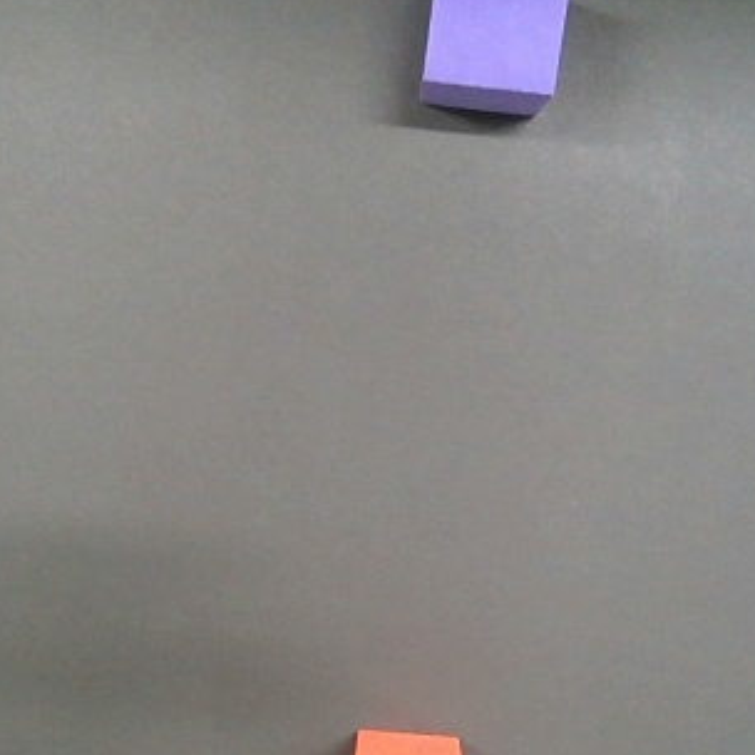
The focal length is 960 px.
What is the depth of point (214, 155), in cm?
51.0
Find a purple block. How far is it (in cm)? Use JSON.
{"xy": [497, 16], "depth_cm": 43.3}
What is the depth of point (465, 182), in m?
0.51
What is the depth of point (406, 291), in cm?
51.8
